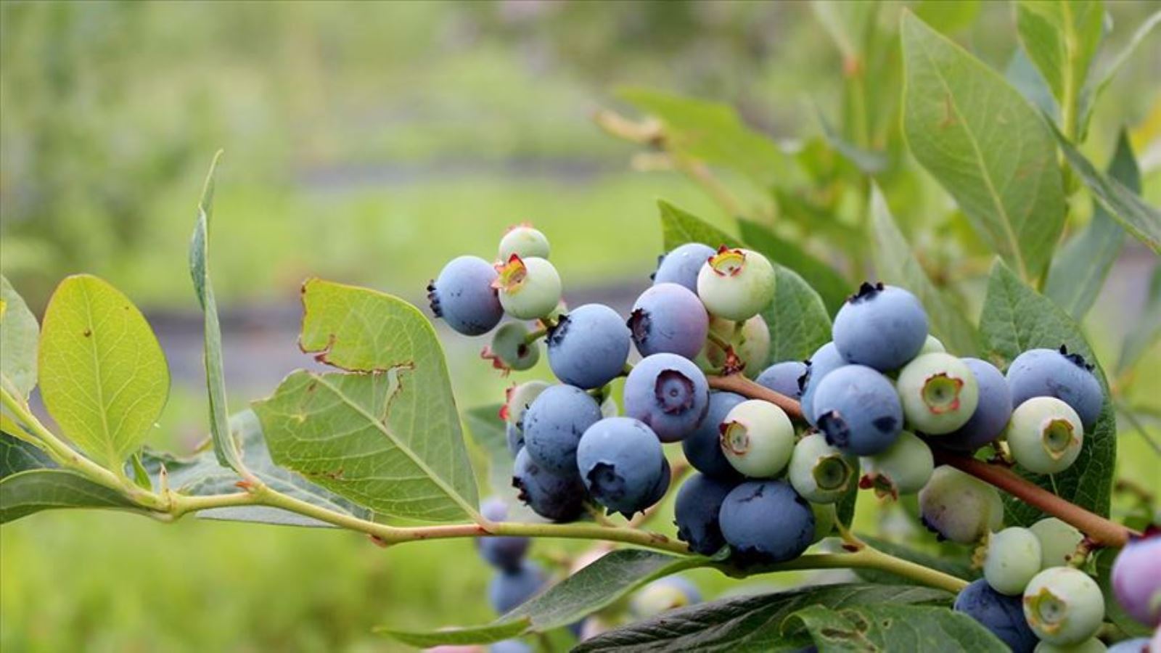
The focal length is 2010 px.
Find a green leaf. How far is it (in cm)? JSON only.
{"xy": [748, 619], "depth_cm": 33.0}
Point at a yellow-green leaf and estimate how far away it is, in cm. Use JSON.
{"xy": [101, 370], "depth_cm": 33.0}
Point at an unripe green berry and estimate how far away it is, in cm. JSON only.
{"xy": [937, 393], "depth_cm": 29.0}
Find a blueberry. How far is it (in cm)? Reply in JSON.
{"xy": [766, 522], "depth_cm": 30.4}
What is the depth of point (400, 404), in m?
0.327
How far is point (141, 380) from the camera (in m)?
0.332
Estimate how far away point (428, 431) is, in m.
0.332
